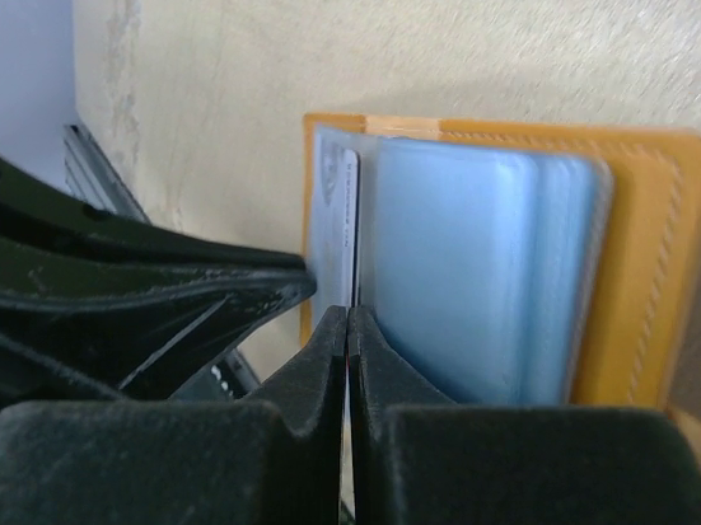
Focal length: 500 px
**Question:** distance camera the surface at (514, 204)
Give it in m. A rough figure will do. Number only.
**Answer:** 0.09

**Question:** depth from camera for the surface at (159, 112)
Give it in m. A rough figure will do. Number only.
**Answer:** 0.35

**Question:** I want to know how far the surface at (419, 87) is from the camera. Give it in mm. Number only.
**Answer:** 154

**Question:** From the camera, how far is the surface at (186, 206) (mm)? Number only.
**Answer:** 329

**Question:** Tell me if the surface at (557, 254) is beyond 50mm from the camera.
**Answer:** Yes

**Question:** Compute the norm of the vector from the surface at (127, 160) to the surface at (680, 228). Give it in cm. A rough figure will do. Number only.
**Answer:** 44

